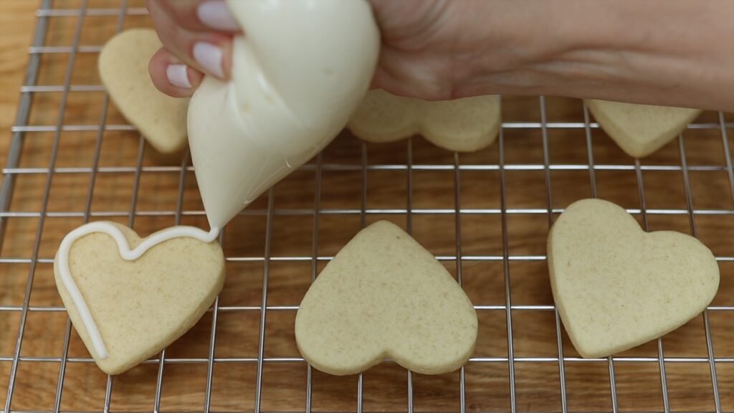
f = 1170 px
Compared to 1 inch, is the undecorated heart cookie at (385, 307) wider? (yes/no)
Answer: Yes
